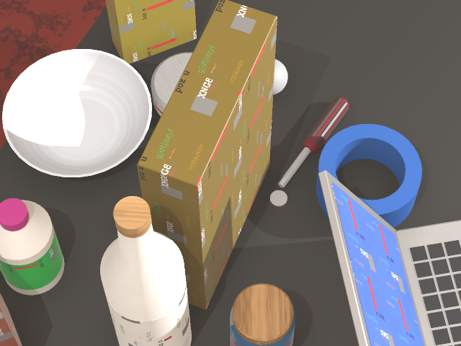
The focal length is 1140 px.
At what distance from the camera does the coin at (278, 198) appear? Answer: About 4.2 ft from the camera.
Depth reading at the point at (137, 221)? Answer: Depth: 3.0 ft.
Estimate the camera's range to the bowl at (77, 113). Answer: Estimated at 4.3 ft.
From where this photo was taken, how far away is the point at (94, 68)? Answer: I'd estimate 4.3 ft.
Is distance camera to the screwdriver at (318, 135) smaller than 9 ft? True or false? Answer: true
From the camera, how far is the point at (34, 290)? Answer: About 4.0 ft from the camera.
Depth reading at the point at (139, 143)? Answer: It's roughly 4.1 ft from the lens.
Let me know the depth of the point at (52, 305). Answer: I'd say 4.0 ft.
